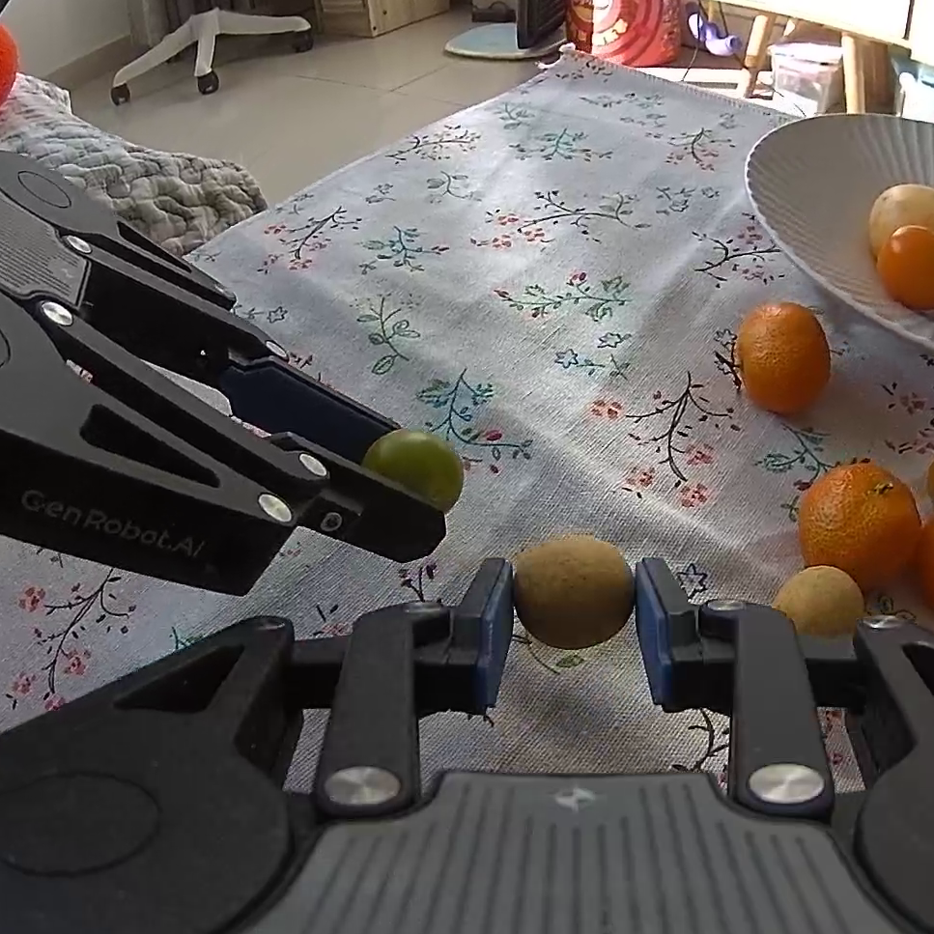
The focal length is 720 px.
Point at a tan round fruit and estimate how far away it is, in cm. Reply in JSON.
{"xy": [903, 204], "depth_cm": 28.0}
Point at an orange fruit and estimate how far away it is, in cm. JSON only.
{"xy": [860, 522], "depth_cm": 18.3}
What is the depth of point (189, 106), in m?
1.406
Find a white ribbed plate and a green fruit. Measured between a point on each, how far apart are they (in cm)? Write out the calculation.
White ribbed plate: at (817, 178), depth ≈ 31.4 cm
Green fruit: at (420, 461), depth ≈ 17.9 cm
Gap across the image ≈ 19.7 cm
Depth gap = 31.4 − 17.9 = 13.5 cm
Distance = √(gap across the image² + depth gap²) = √(19.7² + 13.5²) = 23.9 cm
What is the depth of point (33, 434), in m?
0.075
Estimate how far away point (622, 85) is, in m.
0.449
